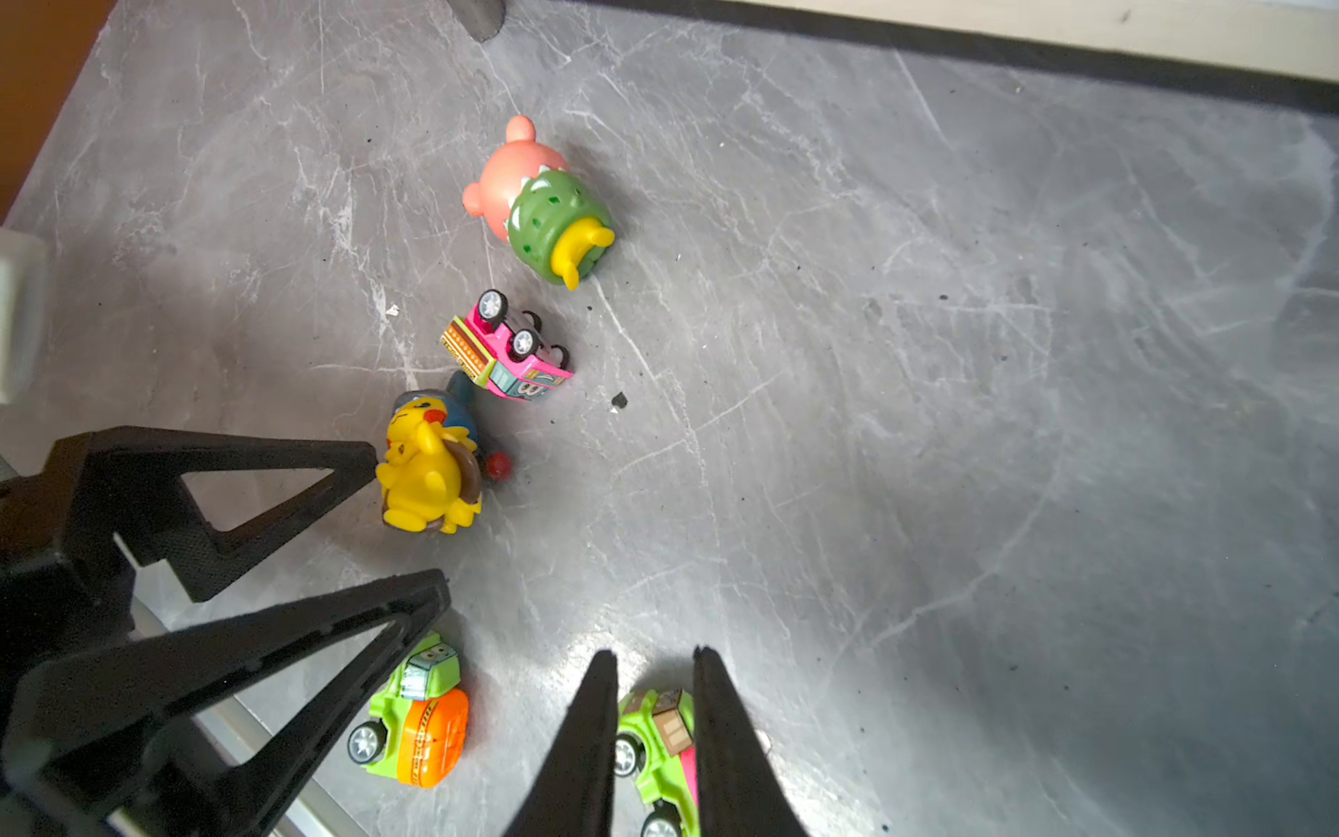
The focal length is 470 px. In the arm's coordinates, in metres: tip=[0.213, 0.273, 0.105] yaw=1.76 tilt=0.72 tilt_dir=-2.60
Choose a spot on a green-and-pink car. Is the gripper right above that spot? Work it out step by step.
Green-and-pink car: pixel (656, 740)
Going straight down, the gripper lands at: (718, 592)
Gap right in the image ≈ -0.018 m
Gap up in the image ≈ -0.040 m
Image right, in the arm's axes = (cos(yaw), sin(yaw)) = (cos(1.76), sin(1.76)) = (-0.188, 0.982)
Image up, in the arm's axes = (-sin(yaw), cos(yaw)) = (-0.982, -0.188)
Move = gap right × image right + gap up × image up = -0.018 × (-0.188, 0.982) + (-0.040) × (-0.982, -0.188) = (0.043, -0.010) m
Target = tip + move = (0.213, 0.273) + (0.043, -0.010) = (0.256, 0.263) m
Length of the move = √(0.043² + (-0.010)²) = 0.044 m
Lined up (within 0.02 m)? 0.044 ≥ 0.02, so no
